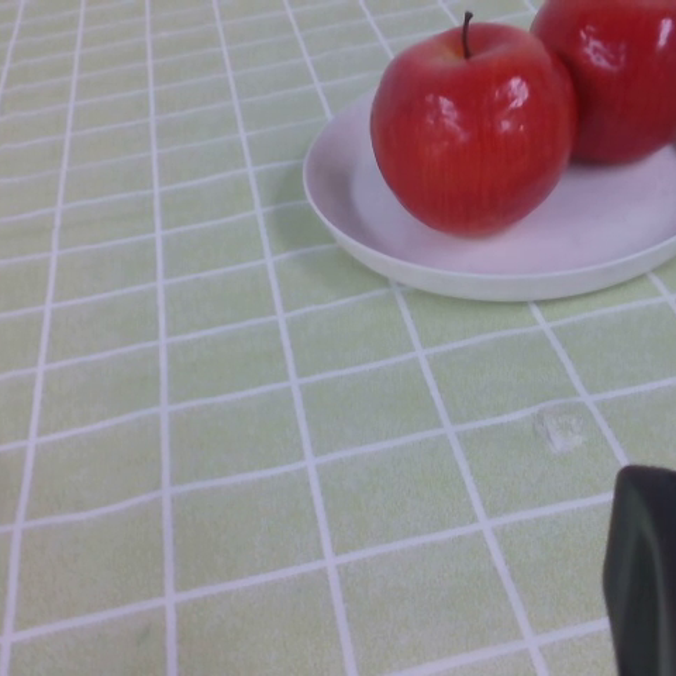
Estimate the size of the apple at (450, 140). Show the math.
Real size ≈ 7.9 cm
Endpoints: (384, 180), (566, 73)
Size in the image = √((566 - 384)² + (180 - 73)²) = 211 px
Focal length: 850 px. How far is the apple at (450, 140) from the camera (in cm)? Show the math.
Depth = focal length · real size / size in the image = 850 · 7.9 / 211 = 31.8 cm
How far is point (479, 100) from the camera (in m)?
0.302
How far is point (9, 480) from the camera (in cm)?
29.6
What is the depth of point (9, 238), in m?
0.414
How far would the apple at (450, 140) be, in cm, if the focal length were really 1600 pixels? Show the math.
Depth = focal length · real size / size in the image = 1600 · 7.9 / 211 = 59.9 cm
